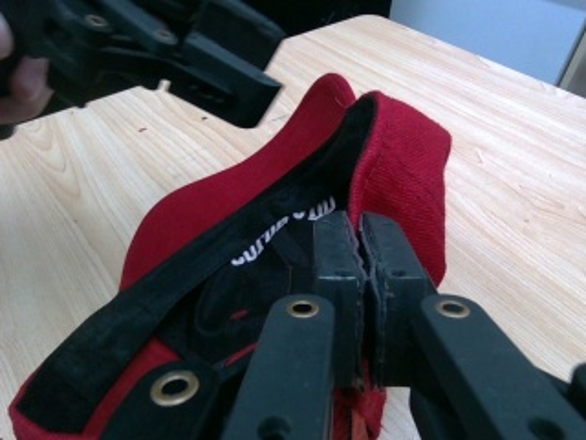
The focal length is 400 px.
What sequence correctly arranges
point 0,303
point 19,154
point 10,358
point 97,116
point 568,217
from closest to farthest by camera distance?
point 10,358 → point 0,303 → point 568,217 → point 19,154 → point 97,116

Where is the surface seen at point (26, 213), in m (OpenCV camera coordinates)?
(-0.200, -0.005, 0.311)

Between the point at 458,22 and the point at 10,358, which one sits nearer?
the point at 10,358

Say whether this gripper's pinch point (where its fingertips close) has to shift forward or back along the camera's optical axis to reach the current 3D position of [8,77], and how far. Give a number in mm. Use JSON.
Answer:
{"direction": "forward", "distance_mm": 65}

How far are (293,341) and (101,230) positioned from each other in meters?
0.272

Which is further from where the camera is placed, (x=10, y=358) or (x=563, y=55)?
(x=563, y=55)

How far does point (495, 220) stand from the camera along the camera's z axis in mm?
286

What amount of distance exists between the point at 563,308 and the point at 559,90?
0.298m

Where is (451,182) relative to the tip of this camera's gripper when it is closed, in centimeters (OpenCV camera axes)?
(11.4, -3.7, 20.5)

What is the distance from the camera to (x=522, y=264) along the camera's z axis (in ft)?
0.848

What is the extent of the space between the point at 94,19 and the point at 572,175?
0.355m

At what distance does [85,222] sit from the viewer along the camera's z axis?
30.2cm

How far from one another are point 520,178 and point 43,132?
43.1 cm

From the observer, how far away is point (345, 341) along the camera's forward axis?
0.256ft

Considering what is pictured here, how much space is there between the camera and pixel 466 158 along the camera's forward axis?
0.338 metres

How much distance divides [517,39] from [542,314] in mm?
1281

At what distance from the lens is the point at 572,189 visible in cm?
30.7

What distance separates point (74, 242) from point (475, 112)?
0.372 m

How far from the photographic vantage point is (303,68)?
462 mm

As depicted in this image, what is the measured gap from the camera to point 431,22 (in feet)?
4.502

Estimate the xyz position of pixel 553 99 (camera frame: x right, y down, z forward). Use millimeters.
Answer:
(278, -128, 404)

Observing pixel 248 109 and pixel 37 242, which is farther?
pixel 37 242

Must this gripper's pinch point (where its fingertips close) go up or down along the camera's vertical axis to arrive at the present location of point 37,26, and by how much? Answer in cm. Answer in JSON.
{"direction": "up", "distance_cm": 6.8}

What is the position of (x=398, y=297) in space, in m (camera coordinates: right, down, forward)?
(0.021, 0.015, 0.076)

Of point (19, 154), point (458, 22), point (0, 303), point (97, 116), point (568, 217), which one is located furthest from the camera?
point (458, 22)

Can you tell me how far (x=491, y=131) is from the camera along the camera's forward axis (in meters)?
0.366

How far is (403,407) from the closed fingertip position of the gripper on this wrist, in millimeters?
132
